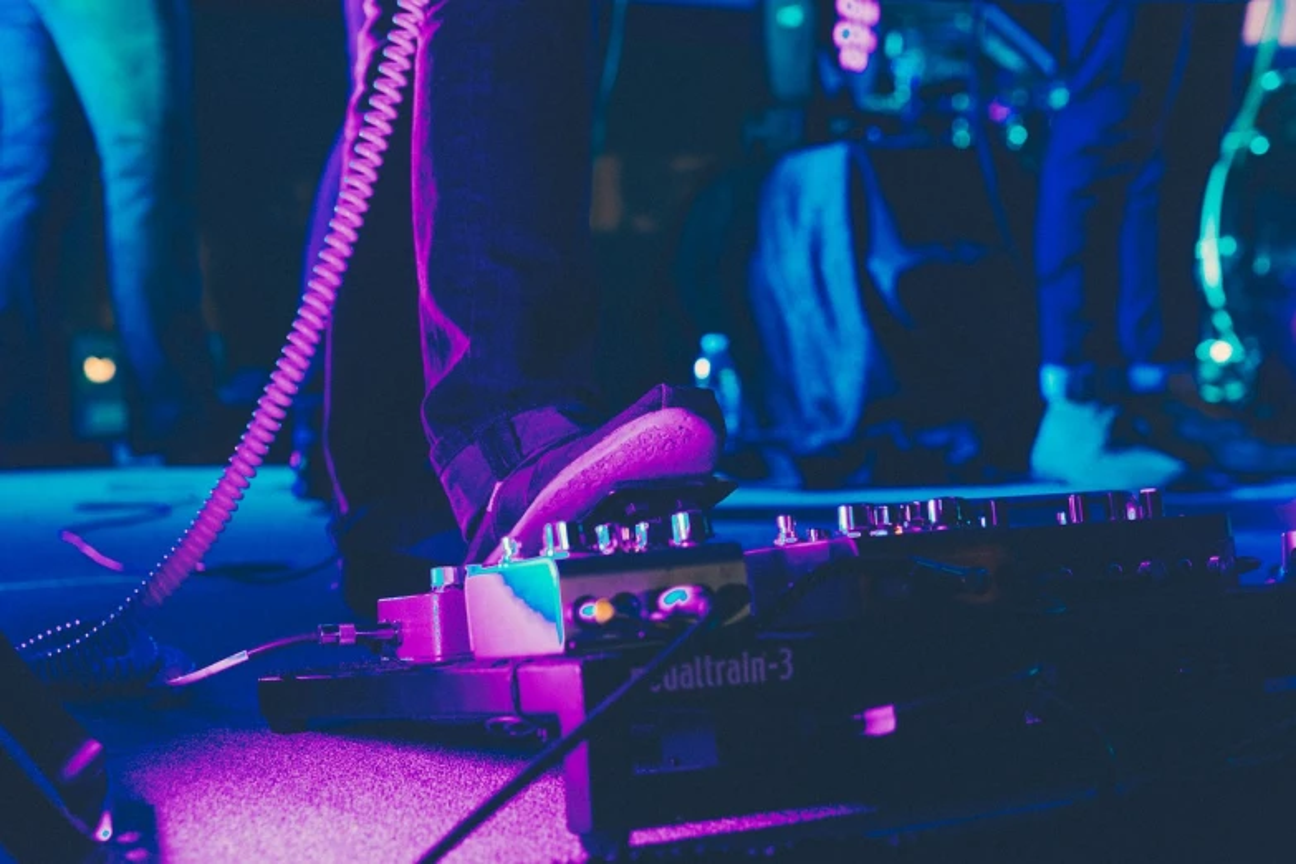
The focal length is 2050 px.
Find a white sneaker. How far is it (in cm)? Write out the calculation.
Location: (1094, 452)
Edges: (1038, 432), (1176, 479)
Span in the image = √((1176 - 1038)² + (479 - 432)²) = 146 px
Actual span ≈ 23.1 cm
Distance from the camera = focal length × actual span / span in the image = 2050 × 23.1 / 146 = 324.3 cm
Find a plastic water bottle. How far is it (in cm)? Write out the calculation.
Location: (720, 379)
Edges: (707, 333), (735, 439)
Span in the image = √((735 - 707)² + (439 - 333)²) = 110 px
Actual span ≈ 22.7 cm
Distance from the camera = focal length × actual span / span in the image = 2050 × 22.7 / 110 = 423.0 cm
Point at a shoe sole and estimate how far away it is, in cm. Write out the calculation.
Location: (619, 465)
Edges: (484, 561), (709, 424)
Span in the image = √((709 - 484)² + (561 - 424)²) = 263 px
Actual span ≈ 21.7 cm
Distance from the camera = focal length × actual span / span in the image = 2050 × 21.7 / 263 = 169.1 cm
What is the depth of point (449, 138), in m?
1.928
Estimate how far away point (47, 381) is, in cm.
438.8
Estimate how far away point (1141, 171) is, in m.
3.431
